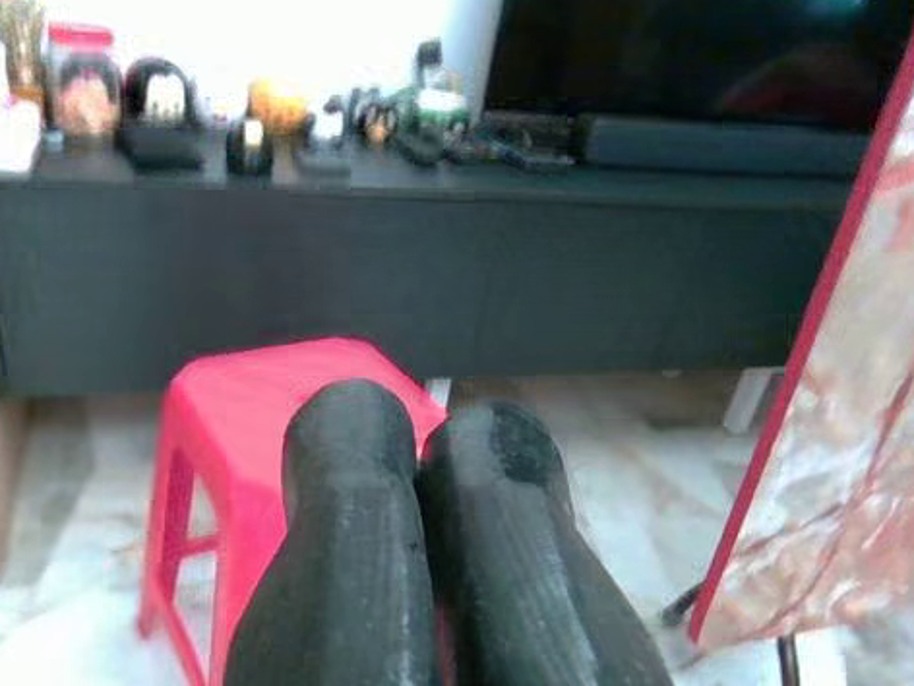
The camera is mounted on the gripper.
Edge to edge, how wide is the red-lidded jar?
~10.2 cm
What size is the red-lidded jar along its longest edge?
~15.7 cm
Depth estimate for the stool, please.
~82.5 cm
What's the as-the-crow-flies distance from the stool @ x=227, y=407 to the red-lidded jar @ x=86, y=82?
~67.2 cm
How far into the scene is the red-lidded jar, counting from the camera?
~119.1 cm
